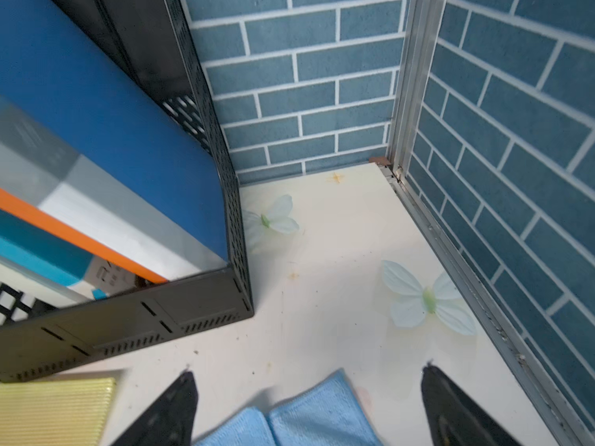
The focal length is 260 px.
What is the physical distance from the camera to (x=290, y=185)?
452 mm

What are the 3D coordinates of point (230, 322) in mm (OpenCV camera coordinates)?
(-75, 105, 297)

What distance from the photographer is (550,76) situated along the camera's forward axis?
233 mm

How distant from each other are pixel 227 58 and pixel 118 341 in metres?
0.34

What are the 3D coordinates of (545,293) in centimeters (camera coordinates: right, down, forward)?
(26.0, 6.9, 27.3)

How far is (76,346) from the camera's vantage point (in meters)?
0.26

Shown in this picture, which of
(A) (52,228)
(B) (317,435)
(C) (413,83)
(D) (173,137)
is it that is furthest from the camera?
(C) (413,83)

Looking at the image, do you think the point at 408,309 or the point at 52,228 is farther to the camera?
the point at 408,309

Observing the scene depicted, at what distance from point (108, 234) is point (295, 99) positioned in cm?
31.6

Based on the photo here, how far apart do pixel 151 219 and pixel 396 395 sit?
0.27 metres

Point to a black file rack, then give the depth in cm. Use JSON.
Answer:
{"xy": [85, 342], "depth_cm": 26.1}

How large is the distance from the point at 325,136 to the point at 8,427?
0.50m

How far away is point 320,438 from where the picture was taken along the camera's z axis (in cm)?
22.4

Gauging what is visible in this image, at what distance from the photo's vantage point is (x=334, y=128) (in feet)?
1.50

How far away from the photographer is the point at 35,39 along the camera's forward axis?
0.23 m

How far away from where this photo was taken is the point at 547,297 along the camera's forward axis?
27.1 centimetres

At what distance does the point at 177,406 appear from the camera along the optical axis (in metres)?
0.08

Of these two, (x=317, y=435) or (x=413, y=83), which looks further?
(x=413, y=83)
